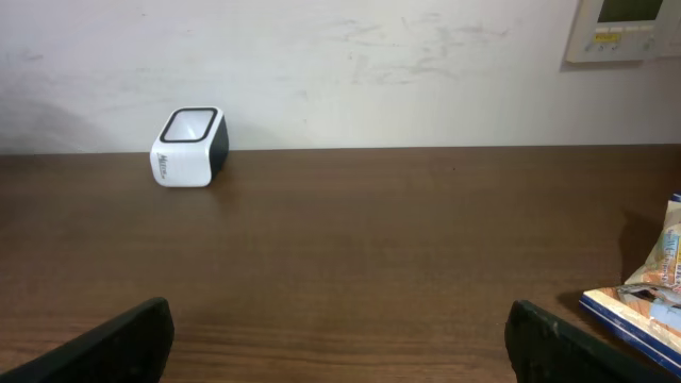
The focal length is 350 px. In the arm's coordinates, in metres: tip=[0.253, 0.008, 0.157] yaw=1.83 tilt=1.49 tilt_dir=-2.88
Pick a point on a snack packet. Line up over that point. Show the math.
Snack packet: at (636, 307)
Spot straight below the gripper: below the image
Error right in the image ≈ 0.223 m
Error up in the image ≈ 0.122 m
Image right, in the arm's axes = (cos(yaw), sin(yaw)) = (cos(1.83), sin(1.83)) = (-0.256, 0.967)
Image up, in the arm's axes = (-sin(yaw), cos(yaw)) = (-0.967, -0.256)
Move = error right × image right + error up × image up = 0.223 × (-0.256, 0.967) + 0.122 × (-0.967, -0.256) = (-0.175, 0.184) m
Goal = tip + move = (0.253, 0.008) + (-0.175, 0.184) = (0.078, 0.192) m
Length of the move = √((-0.175)² + 0.184²) = 0.254 m
Lined up already (within 0.02 m)? 0.254 ≥ 0.02, so no
